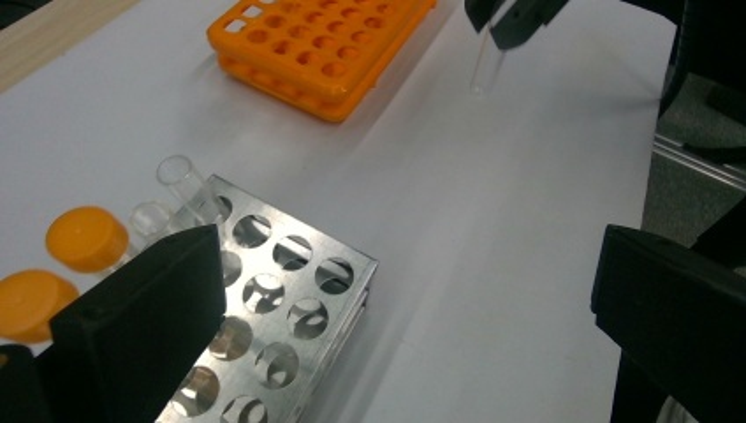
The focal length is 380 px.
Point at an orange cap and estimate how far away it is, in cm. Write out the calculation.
Position in the image: (37, 293)
Edge pixels: (38, 270), (38, 341)
Apparent size = 341 - 270 = 71 px
Real size ~ 2.1 cm
Depth = focal length * real size / apparent size = 380 * 2.1 / 71 = 11.2 cm
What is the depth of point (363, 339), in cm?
24.1
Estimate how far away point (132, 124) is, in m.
0.302
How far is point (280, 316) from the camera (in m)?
0.169
